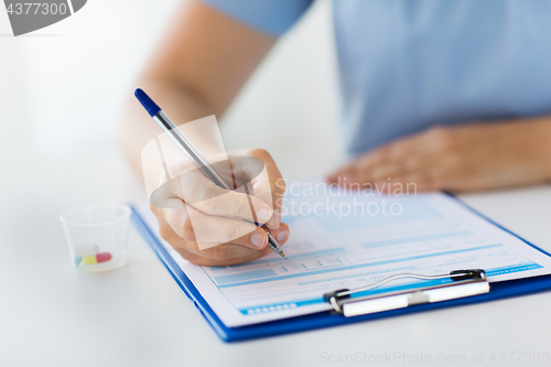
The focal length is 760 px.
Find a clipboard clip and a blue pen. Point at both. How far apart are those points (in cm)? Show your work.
Clipboard clip: pixel (409, 298), depth: about 42.9 cm
Blue pen: pixel (192, 152), depth: about 46.9 cm
Difference across the image: about 15.1 cm
Depth difference = 46.9 - 42.9 = 4.0 cm
Total distance = sqrt(difference across the image^2 + depth difference^2) = sqrt(15.1^2 + 4.0^2) = 15.6 cm
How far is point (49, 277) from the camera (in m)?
0.489
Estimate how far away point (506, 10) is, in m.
0.684
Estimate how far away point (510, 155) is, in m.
0.659
